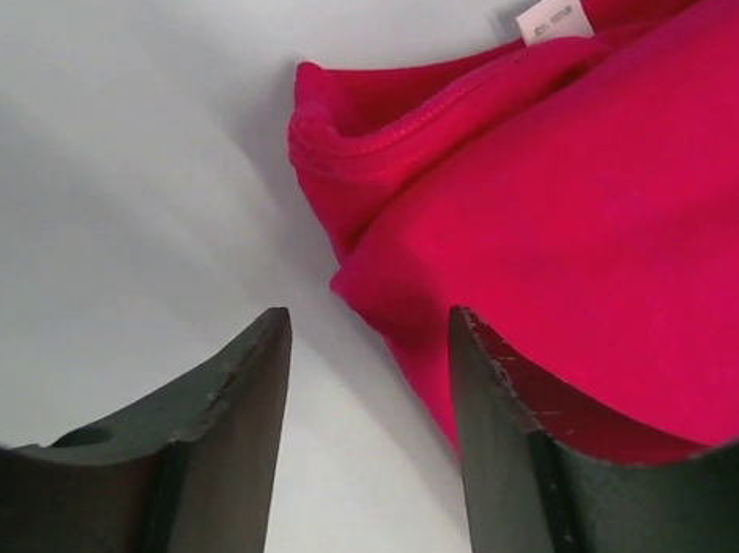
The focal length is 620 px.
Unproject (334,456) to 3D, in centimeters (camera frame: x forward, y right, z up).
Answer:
(20.1, -1.1, -5.8)

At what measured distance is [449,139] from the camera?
0.157 metres

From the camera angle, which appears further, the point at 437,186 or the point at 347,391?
the point at 347,391

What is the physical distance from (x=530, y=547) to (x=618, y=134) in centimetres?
12.4

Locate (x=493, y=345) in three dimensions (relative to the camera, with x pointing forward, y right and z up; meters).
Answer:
(0.116, 0.023, -0.013)

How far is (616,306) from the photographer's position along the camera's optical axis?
0.185 meters

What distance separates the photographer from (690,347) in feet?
0.647

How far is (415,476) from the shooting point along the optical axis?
0.693 ft

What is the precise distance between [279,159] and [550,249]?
8.0cm

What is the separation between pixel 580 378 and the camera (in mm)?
190

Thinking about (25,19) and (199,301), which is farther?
(199,301)

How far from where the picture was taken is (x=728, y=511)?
0.039 meters

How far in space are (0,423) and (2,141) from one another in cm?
7.8

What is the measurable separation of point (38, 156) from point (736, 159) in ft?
0.636

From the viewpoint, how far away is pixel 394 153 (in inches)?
5.94

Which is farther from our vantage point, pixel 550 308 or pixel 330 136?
pixel 550 308

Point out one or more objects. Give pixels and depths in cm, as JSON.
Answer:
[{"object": "red cloth", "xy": [621, 230], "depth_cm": 17.6}]

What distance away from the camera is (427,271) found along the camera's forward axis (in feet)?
0.528
